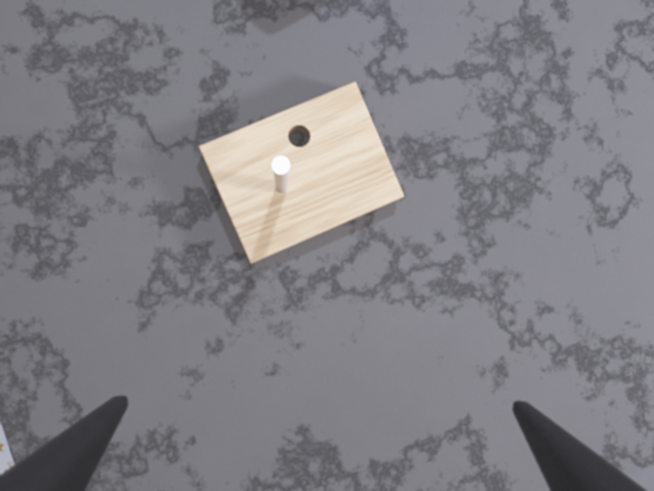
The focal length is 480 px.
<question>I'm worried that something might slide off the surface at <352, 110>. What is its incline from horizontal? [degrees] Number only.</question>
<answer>0</answer>
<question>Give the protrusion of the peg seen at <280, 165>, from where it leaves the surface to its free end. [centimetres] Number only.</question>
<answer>6.9</answer>
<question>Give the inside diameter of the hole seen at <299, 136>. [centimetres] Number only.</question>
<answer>1.1</answer>
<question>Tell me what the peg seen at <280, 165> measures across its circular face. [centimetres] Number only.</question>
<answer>0.6</answer>
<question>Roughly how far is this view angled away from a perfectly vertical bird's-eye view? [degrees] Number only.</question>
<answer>5</answer>
